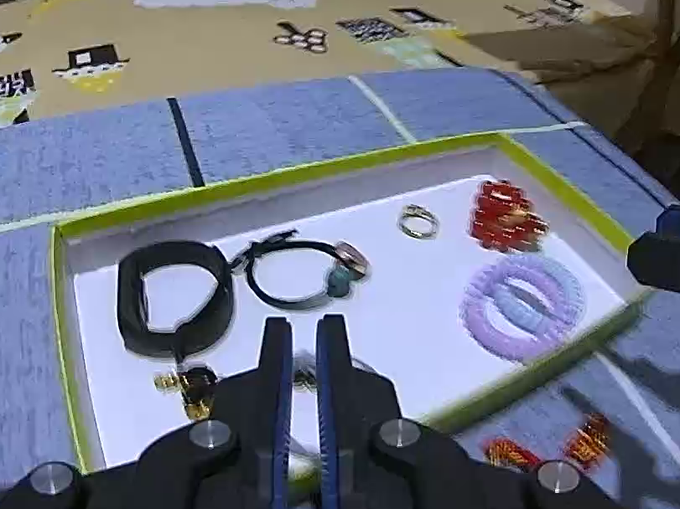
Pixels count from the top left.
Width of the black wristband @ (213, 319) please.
Roughly 5 centimetres
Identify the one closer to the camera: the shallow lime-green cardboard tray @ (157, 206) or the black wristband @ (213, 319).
The black wristband
